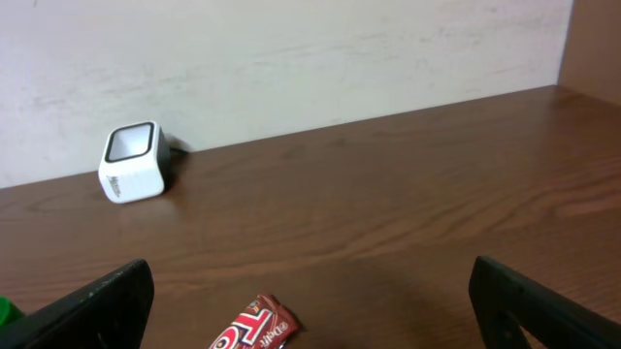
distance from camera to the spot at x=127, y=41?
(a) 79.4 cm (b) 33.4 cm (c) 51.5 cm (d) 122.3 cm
(c) 51.5 cm
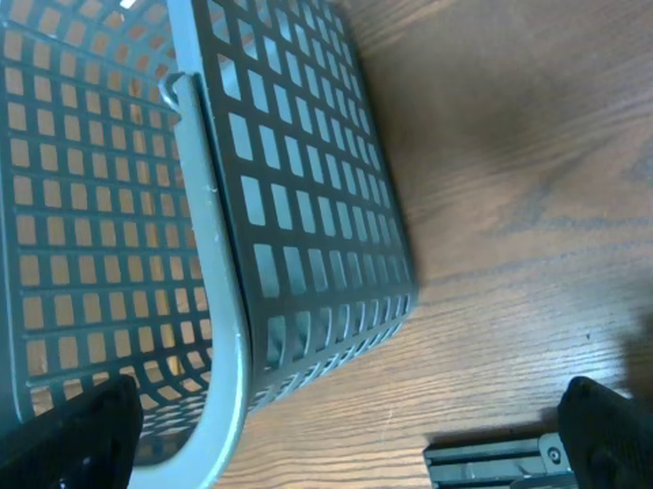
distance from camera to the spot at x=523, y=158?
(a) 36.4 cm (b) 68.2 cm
(a) 36.4 cm
